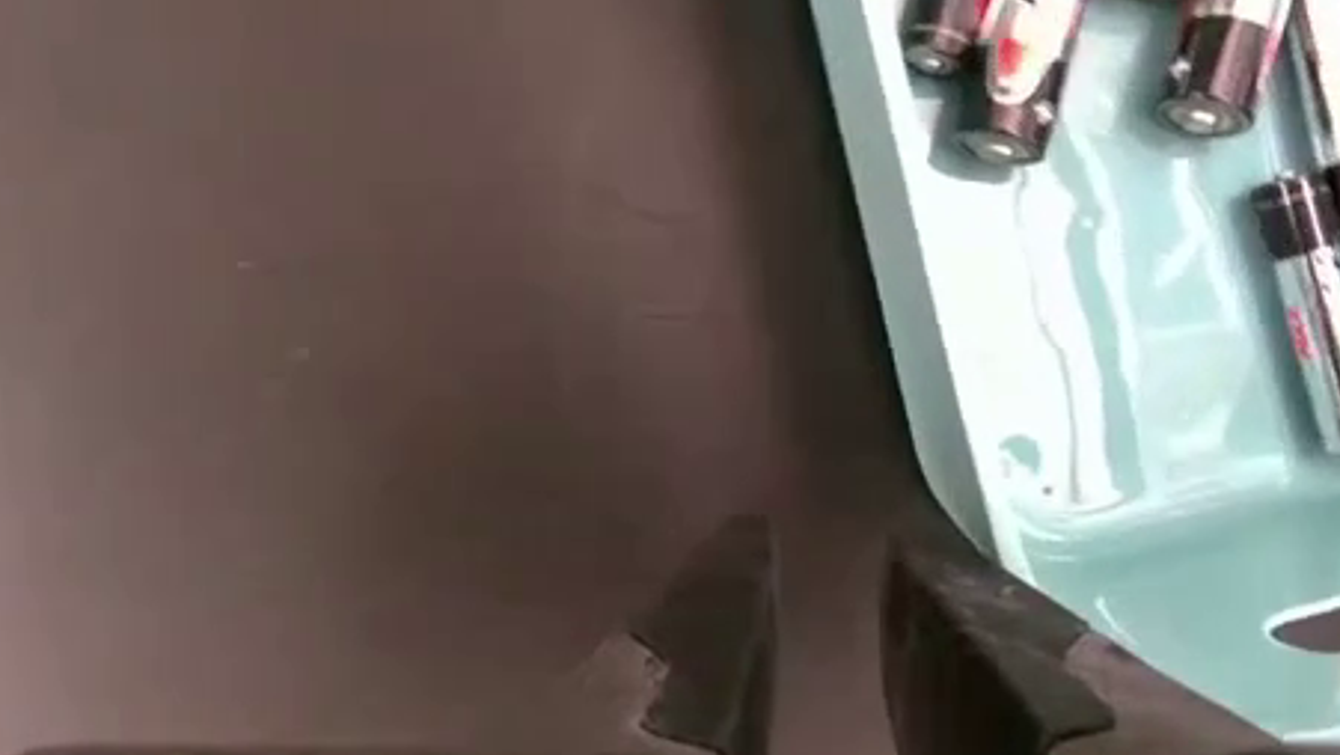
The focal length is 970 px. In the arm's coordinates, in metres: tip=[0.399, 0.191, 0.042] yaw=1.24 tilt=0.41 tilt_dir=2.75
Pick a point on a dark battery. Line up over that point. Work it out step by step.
Dark battery: pixel (1005, 126)
Spot straight below the gripper: (787, 523)
Error right in the picture ≈ 0.030 m
Error up in the picture ≈ 0.058 m
Picture right, in the arm's axes = (cos(yaw), sin(yaw)) = (cos(1.24), sin(1.24)) = (0.325, 0.946)
Picture up, in the arm's axes = (-sin(yaw), cos(yaw)) = (-0.946, 0.325)
Move = error right × picture right + error up × picture up = 0.030 × (0.325, 0.946) + 0.058 × (-0.946, 0.325) = (-0.045, 0.047) m
Target = tip + move = (0.399, 0.191) + (-0.045, 0.047) = (0.354, 0.238) m
Distance to move = √((-0.045)² + 0.047²) = 0.065 m
Lined up before the move (within 0.02 m)? 0.065 ≥ 0.02, so no
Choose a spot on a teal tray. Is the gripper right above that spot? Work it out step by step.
Teal tray: pixel (1124, 471)
Spot straight below the gripper: (787, 523)
Error right in the picture ≈ 0.051 m
Error up in the picture ≈ 0.008 m
Picture right, in the arm's axes = (cos(yaw), sin(yaw)) = (cos(1.24), sin(1.24)) = (0.325, 0.946)
Picture up, in the arm's axes = (-sin(yaw), cos(yaw)) = (-0.946, 0.325)
Move = error right × picture right + error up × picture up = 0.051 × (0.325, 0.946) + 0.008 × (-0.946, 0.325) = (0.009, 0.051) m
Target = tip + move = (0.399, 0.191) + (0.009, 0.051) = (0.408, 0.242) m
Distance to move = √(0.009² + 0.051²) = 0.052 m
Lined up (within 0.02 m)? 0.052 ≥ 0.02, so no
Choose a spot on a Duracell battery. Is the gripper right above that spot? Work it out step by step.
Duracell battery: pixel (1237, 16)
Spot straight below the gripper: (787, 523)
Error right in the picture ≈ 0.065 m
Error up in the picture ≈ 0.075 m
Picture right, in the arm's axes = (cos(yaw), sin(yaw)) = (cos(1.24), sin(1.24)) = (0.325, 0.946)
Picture up, in the arm's axes = (-sin(yaw), cos(yaw)) = (-0.946, 0.325)
Move = error right × picture right + error up × picture up = 0.065 × (0.325, 0.946) + 0.075 × (-0.946, 0.325) = (-0.050, 0.086) m
Target = tip + move = (0.399, 0.191) + (-0.050, 0.086) = (0.349, 0.277) m
Distance to move = √((-0.050)² + 0.086²) = 0.099 m
Lined up (within 0.02 m)? 0.099 ≥ 0.02, so no
